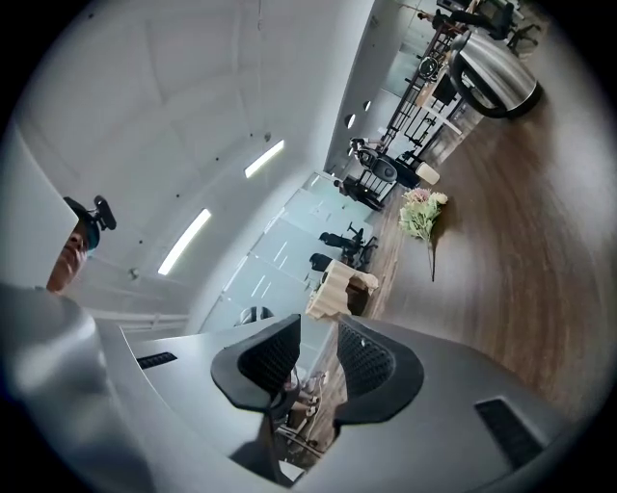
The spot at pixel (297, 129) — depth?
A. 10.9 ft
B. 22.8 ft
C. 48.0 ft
A
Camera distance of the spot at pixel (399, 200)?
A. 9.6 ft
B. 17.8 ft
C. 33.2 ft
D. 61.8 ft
A
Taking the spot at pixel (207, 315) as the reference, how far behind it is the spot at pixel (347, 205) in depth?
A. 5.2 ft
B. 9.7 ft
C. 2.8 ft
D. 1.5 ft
A
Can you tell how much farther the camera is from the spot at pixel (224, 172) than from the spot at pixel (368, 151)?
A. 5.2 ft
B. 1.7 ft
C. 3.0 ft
B
